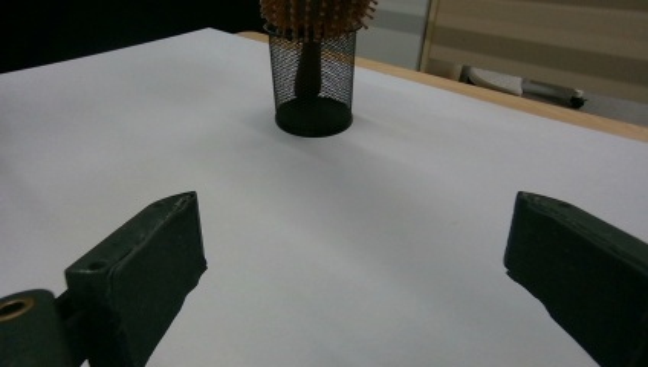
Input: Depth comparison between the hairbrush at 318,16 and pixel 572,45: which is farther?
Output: It's pixel 572,45.
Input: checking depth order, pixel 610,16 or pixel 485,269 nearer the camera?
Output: That would be pixel 485,269.
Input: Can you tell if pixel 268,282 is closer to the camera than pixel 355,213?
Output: yep
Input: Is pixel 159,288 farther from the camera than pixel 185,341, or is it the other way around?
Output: Pixel 185,341 lies farther out.
